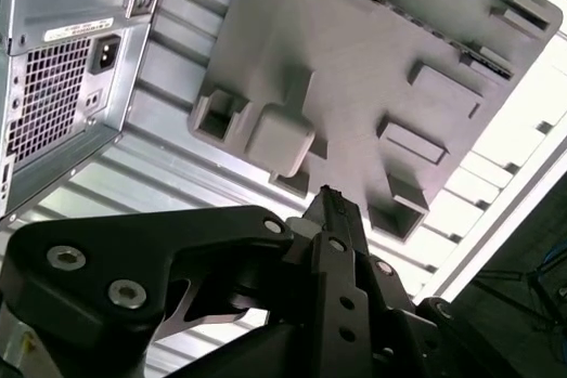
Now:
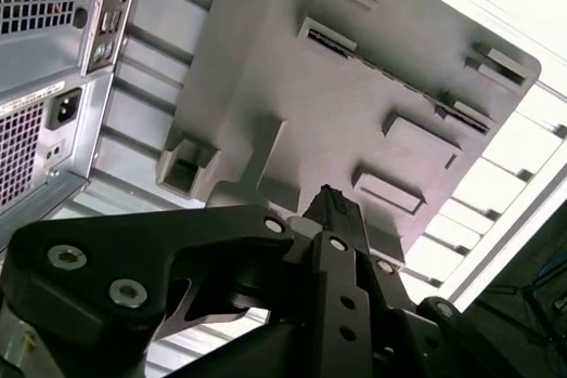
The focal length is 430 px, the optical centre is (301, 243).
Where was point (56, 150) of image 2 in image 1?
[94, 98]
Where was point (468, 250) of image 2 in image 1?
[488, 205]
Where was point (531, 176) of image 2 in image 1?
[550, 127]
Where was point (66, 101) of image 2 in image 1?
[106, 48]
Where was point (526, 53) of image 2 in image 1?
[548, 1]
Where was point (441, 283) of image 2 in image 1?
[461, 239]
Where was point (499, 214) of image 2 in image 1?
[518, 168]
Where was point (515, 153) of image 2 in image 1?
[535, 104]
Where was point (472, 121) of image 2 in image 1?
[497, 67]
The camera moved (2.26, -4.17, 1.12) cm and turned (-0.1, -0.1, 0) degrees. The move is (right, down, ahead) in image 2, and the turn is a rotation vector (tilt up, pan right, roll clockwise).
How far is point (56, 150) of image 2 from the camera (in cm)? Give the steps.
Same point in image 1: (94, 98)
Lens distortion: small
Without the rotation = (94, 98) rotated by (0.1, 0.1, 0) degrees = (95, 97)
Shift in y = 97 - 150 = -53 px
Pixels from centre = 97 - 243 = -146 px
Depth = (focal length * move down - pixels from centre * move ahead) / shift = (430 * (-4.17) - (-146) * 1.12) / (-53) = (-1793.1 - (-163.52)) / (-53) = -1629.58 / (-53) = 30.7 cm
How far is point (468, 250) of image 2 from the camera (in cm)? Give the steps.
Same point in image 1: (488, 205)
Lens distortion: small
Without the rotation = (488, 205) rotated by (0.1, 0.1, 0) degrees = (489, 204)
Shift in y = 204 - 250 = -46 px
Pixels from centre = 204 - 243 = -39 px
Depth = (focal length * move down - pixels from centre * move ahead) / shift = (430 * (-4.17) - (-39) * 1.12) / (-46) = (-1793.1 - (-43.68)) / (-46) = -1749.42 / (-46) = 38.0 cm
